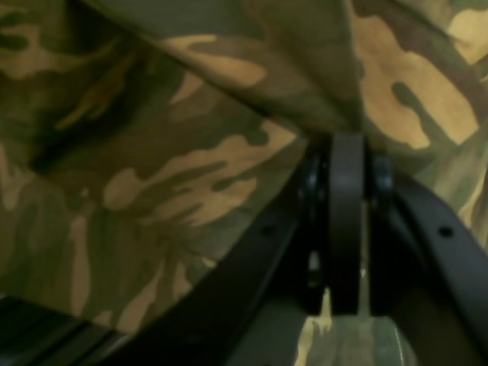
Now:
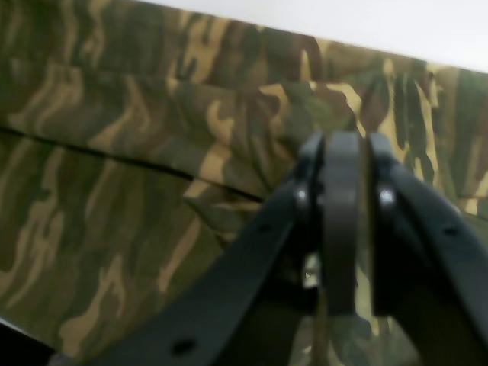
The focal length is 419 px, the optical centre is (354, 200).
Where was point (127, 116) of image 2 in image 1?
out of view
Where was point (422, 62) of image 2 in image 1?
out of view
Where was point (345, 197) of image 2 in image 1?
moved
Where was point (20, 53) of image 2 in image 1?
out of view
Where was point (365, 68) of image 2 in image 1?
out of view
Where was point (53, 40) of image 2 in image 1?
out of view
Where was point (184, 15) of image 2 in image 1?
out of view
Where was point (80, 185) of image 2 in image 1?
out of view
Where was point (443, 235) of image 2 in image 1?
on the gripper
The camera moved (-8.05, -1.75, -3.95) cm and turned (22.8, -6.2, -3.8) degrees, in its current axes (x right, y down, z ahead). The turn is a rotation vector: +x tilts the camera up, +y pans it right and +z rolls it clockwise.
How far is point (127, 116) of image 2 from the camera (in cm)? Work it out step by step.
Match in image 1: out of view, so can't triangulate
Estimated depth ~ 27.6 cm
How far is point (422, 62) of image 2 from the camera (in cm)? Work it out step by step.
Match in image 1: out of view, so can't triangulate
Estimated depth ~ 22.6 cm
